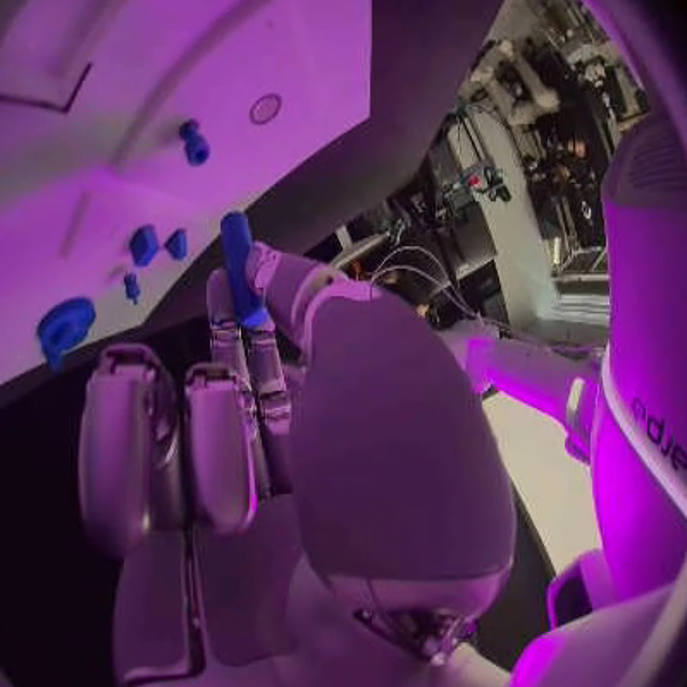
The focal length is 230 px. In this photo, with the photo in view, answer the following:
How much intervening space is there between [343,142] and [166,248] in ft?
0.671

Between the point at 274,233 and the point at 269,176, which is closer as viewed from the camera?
the point at 269,176

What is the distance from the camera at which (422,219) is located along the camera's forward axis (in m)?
0.613

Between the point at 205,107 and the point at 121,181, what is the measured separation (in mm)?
61

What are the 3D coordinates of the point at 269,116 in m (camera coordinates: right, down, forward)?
(-0.046, -0.127, 0.126)

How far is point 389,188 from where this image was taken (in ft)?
1.711

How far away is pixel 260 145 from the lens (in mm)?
149

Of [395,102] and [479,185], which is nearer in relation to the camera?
[395,102]

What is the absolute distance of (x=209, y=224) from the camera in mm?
201

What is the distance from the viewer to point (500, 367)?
0.413m

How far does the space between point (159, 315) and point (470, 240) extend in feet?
4.819

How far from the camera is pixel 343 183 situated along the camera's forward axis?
340mm

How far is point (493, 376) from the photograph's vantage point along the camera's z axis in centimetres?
42.8

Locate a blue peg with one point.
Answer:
(238, 264)

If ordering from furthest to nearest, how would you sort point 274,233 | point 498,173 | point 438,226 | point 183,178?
point 498,173 → point 438,226 → point 274,233 → point 183,178

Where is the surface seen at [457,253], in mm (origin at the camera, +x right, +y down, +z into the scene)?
(674, -419, 1256)

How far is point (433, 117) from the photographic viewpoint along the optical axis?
0.265 meters

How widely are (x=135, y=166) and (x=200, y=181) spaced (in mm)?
59
